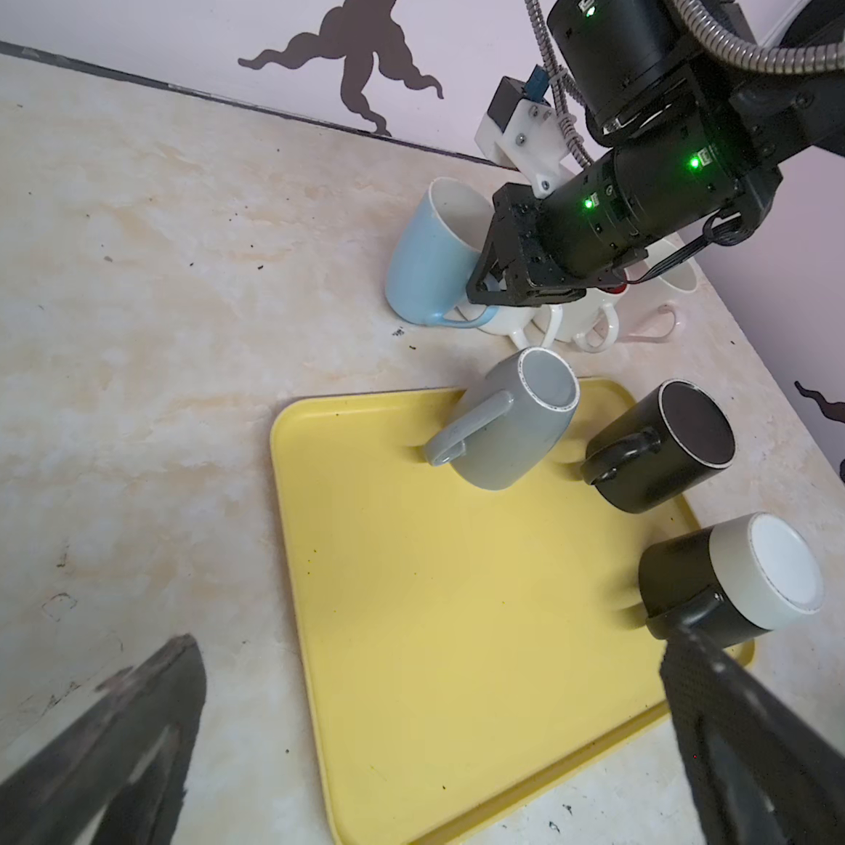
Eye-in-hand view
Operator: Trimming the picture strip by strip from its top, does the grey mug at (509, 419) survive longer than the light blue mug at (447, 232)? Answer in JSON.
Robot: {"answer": "yes"}
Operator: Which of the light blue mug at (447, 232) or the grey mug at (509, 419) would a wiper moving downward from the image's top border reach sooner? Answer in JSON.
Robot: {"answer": "the light blue mug"}
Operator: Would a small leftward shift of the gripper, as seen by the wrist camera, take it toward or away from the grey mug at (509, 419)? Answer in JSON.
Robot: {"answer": "away from"}
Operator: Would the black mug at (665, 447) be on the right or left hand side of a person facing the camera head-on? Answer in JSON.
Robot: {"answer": "left"}
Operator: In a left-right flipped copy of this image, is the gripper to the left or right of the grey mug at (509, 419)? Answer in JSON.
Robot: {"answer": "right"}
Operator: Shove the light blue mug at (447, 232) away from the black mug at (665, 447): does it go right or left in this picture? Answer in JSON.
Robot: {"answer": "left"}
